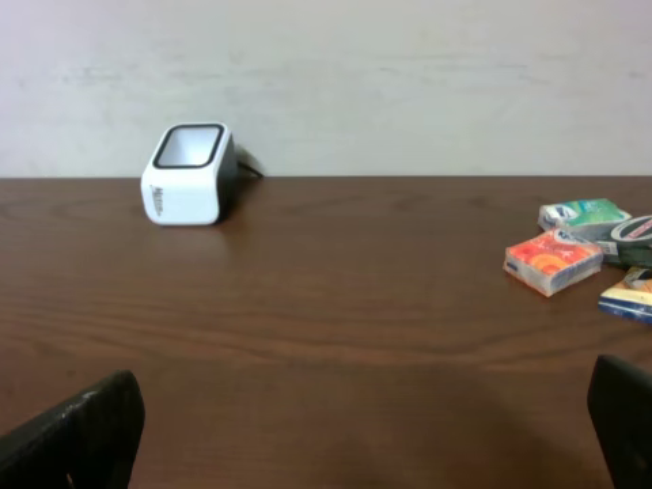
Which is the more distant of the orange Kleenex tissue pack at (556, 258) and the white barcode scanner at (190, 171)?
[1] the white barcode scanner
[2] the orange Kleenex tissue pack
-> 1
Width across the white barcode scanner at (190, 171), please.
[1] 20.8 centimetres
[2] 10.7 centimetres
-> 2
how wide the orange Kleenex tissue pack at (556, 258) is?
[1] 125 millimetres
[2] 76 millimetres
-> 2
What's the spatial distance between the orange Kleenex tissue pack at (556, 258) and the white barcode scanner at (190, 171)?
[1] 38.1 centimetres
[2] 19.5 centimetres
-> 1
